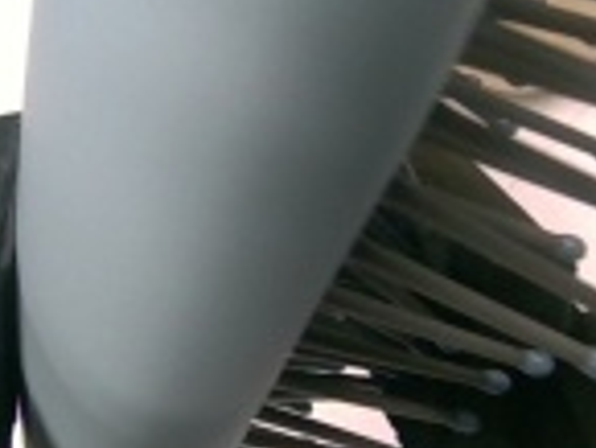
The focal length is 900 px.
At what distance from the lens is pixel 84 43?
56 mm

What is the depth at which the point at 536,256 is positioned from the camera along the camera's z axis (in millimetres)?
77

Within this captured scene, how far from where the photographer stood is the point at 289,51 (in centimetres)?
5.2

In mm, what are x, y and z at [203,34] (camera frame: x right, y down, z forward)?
(-6, -11, 51)

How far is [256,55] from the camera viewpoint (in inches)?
2.04

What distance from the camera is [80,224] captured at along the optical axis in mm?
64

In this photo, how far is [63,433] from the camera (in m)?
0.080

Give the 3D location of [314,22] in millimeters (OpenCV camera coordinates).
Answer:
(1, -11, 51)

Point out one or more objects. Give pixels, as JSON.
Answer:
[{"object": "bristles", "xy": [565, 269]}]

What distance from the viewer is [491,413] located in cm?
8.7

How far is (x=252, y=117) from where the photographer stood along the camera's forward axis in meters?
0.054
